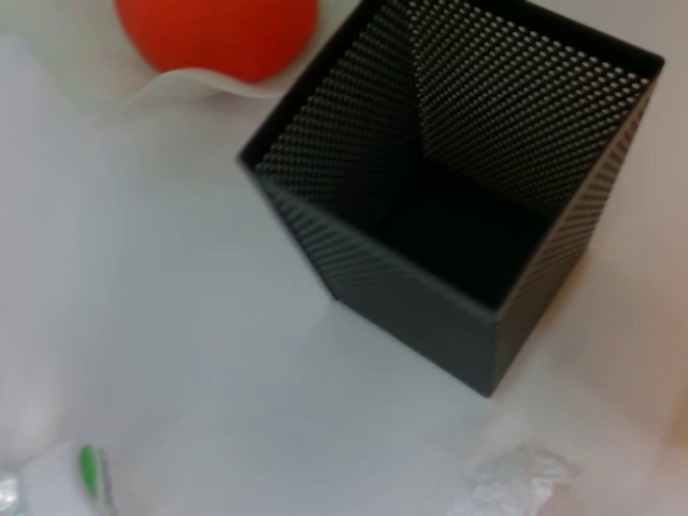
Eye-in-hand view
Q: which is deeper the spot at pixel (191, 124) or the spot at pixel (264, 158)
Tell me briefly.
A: The spot at pixel (191, 124) is the farther one.
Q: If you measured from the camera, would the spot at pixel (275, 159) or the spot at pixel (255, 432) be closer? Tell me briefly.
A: The spot at pixel (275, 159) is closer.
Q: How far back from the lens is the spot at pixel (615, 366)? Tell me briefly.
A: It's 23.0 centimeters away.
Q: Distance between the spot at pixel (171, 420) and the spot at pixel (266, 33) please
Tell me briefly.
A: 15.9 centimeters or so.
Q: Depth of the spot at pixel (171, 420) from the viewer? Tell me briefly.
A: It's about 25.0 centimeters away.
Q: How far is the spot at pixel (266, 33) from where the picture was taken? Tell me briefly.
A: I'd say 26.8 centimeters.
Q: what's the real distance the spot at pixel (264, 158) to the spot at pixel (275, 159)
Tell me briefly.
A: Close to 0.5 centimeters.
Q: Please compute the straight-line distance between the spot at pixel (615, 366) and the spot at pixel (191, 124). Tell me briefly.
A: Straight line: 20.4 centimeters.
